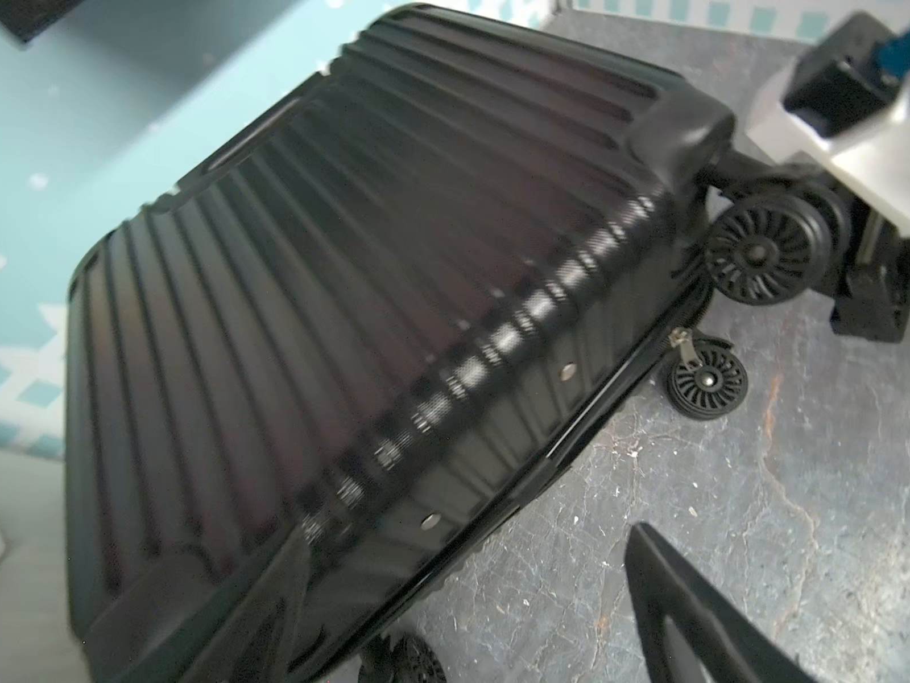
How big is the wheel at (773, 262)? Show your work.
Physical span ≈ 5.0 cm
Edges: (745, 198), (790, 298)
Span in the image = √((790 - 745)² + (298 - 198)²) = 110 px
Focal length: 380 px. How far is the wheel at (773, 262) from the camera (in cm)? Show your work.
Distance = focal length × physical span / span in the image = 380 × 5.0 / 110 = 17.3 cm
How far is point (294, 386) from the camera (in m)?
0.17
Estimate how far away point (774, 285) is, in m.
0.19
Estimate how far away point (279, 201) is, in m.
0.25
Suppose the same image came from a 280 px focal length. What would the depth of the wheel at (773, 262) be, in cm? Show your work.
Distance = focal length × physical span / span in the image = 280 × 5.0 / 110 = 12.7 cm
